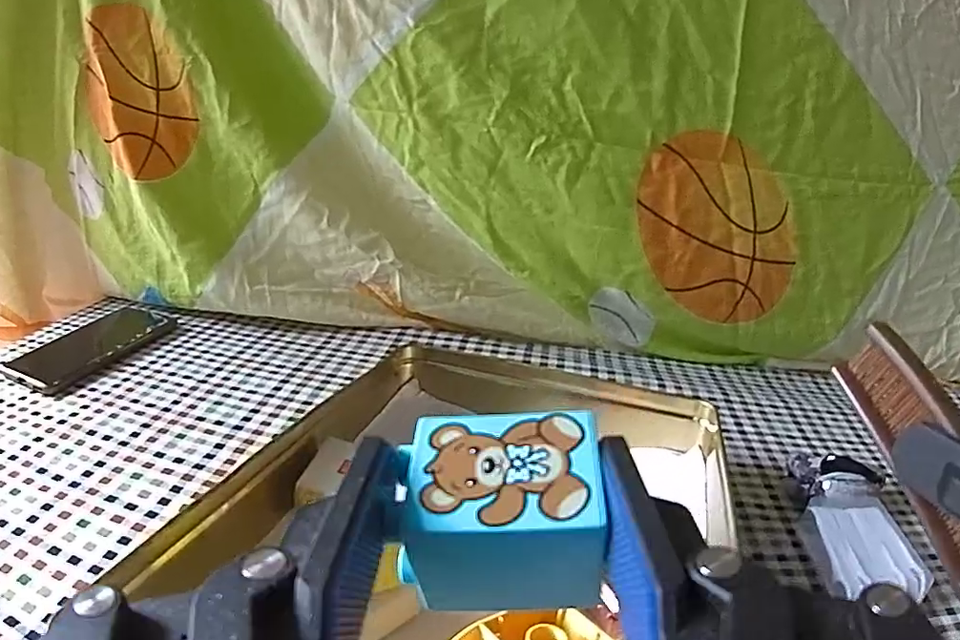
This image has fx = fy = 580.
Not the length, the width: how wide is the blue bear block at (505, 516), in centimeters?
about 3.8 centimeters

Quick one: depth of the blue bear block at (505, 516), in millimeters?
about 101 millimeters

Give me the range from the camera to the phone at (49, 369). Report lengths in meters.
about 0.340 meters

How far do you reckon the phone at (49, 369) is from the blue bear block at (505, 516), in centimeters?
about 40.7 centimeters

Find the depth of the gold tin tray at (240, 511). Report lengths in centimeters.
about 21.5 centimeters

